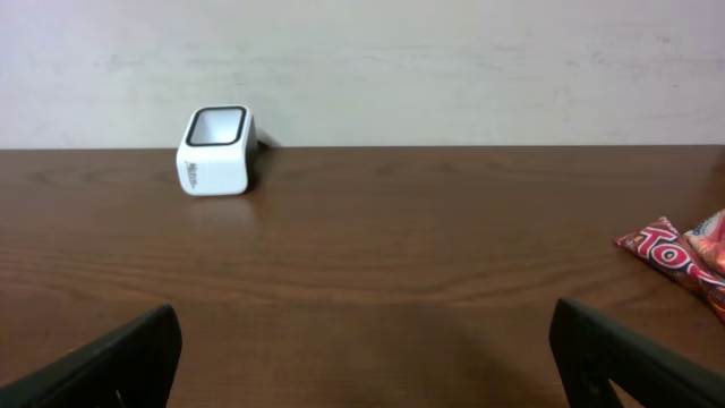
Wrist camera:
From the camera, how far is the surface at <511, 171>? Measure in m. 0.531 meters
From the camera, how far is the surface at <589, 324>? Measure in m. 0.082 meters
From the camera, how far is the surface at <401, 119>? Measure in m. 0.592 meters
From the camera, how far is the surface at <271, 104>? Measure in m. 0.577 meters
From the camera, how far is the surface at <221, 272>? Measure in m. 0.360 meters
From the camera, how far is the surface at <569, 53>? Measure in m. 0.539 meters
